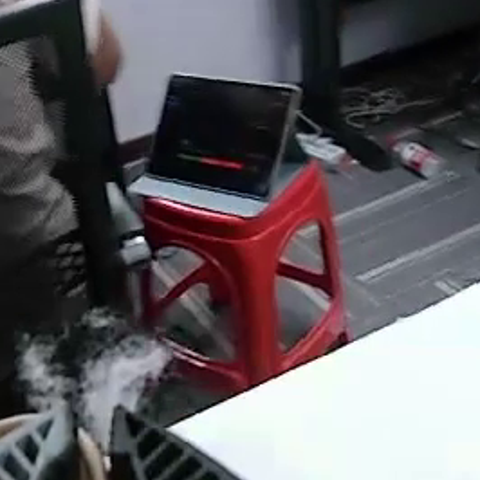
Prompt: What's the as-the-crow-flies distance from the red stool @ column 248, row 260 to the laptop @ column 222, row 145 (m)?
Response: About 0.20 meters.

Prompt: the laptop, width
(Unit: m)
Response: About 0.25 meters.

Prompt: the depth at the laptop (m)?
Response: About 1.37 meters.

